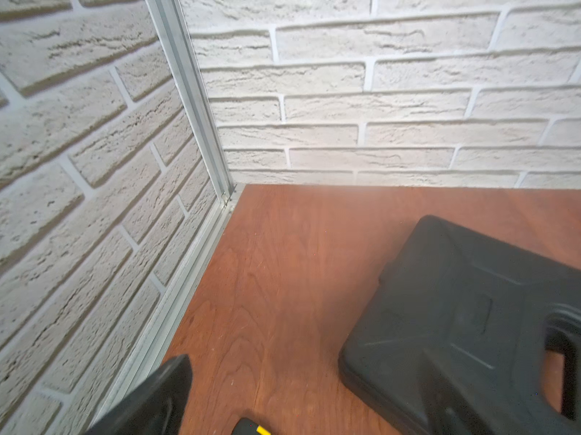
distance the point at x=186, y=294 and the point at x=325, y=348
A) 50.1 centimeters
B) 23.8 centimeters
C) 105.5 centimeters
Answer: B)
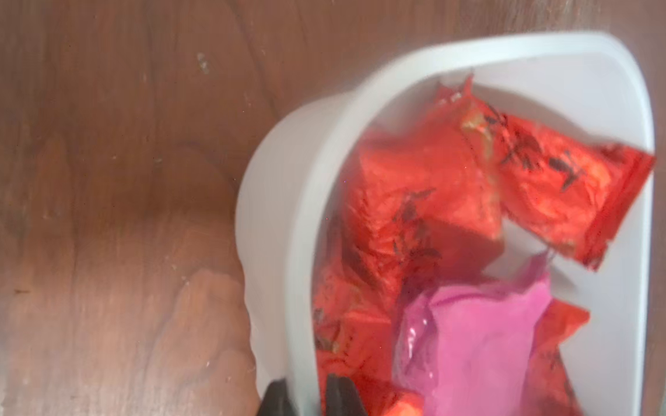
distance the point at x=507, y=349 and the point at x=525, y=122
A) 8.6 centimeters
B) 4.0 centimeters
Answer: A)
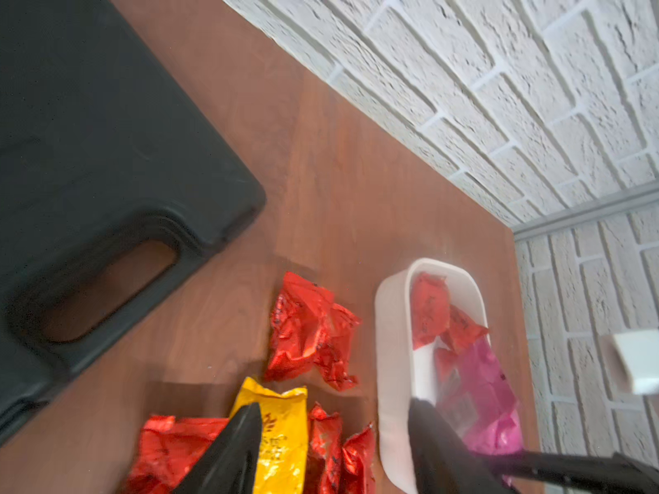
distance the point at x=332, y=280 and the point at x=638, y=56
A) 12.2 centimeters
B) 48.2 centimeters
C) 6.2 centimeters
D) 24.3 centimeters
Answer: B)
